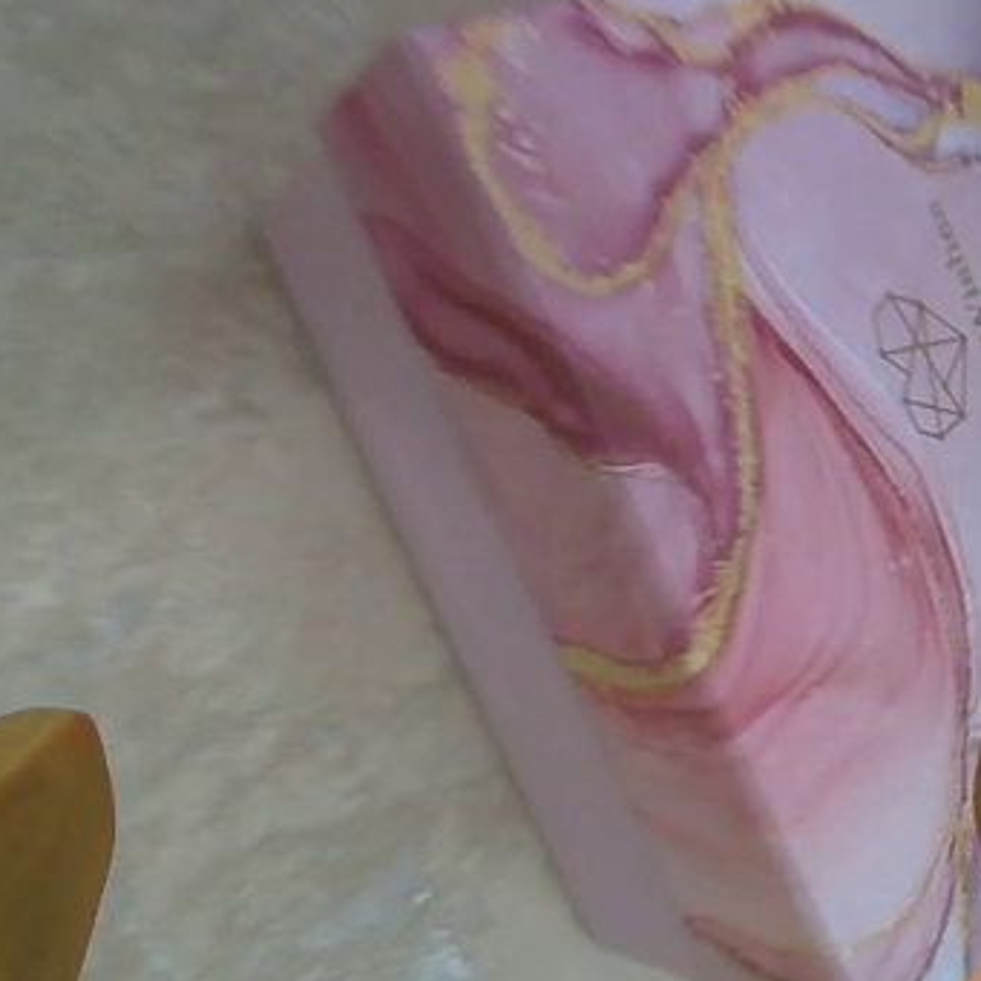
From the wrist camera view, is the box at pixel column 737, row 300 on the gripper's left side? Answer yes or no.
No
After going 20 centimetres forward, am I still short of the box at pixel column 737, row 300? Answer yes or no.
No
